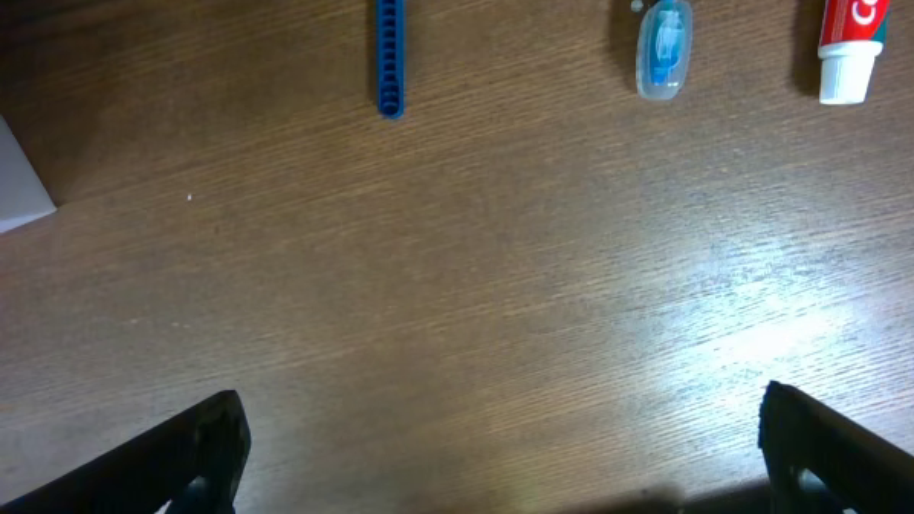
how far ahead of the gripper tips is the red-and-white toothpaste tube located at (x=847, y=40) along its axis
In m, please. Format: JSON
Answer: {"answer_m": 0.147}
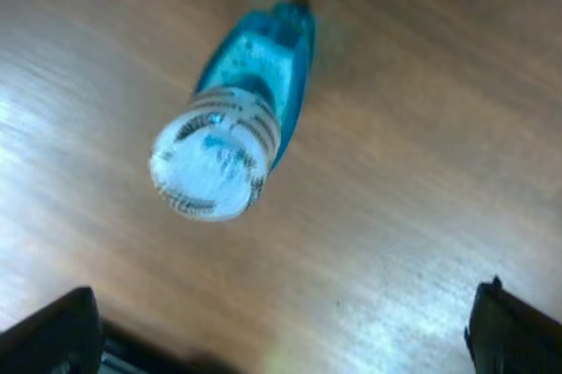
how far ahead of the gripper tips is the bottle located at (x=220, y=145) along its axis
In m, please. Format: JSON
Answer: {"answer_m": 0.034}
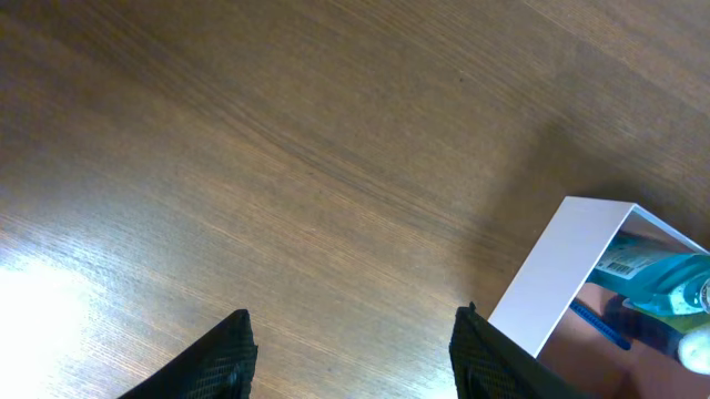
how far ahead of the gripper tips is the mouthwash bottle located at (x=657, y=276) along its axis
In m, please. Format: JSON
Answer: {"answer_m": 0.174}
